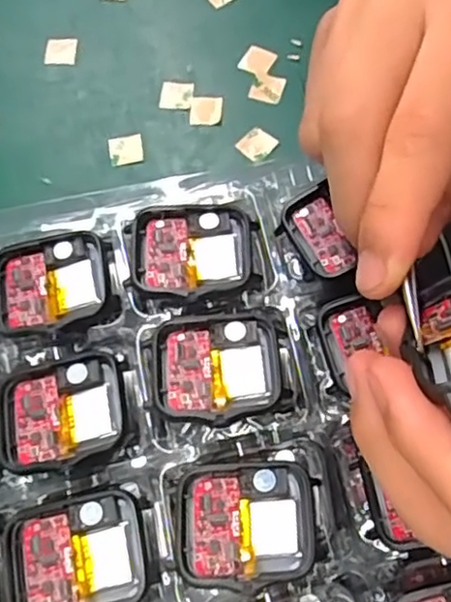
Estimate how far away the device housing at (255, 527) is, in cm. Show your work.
Opposite edges: (180, 526), (315, 526)
Physical span ≈ 4.3 cm
Span in the image = 315 - 180 = 135 px
Focal length ≈ 640 px
Distance = focal length × physical span / span in the image = 640 × 4.3 / 135 = 20.4 cm
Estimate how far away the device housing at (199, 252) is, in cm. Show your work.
Opposite edges: (133, 252), (251, 252)
Physical span ≈ 4.4 cm
Span in the image = 251 - 133 = 118 px
Distance = focal length × physical span / span in the image = 640 × 4.4 / 118 = 23.9 cm
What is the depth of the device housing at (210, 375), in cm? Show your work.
Opposite edges: (155, 369), (281, 369)
Physical span ≈ 4.3 cm
Span in the image = 281 - 155 = 126 px
Distance = focal length × physical span / span in the image = 640 × 4.3 / 126 = 21.8 cm
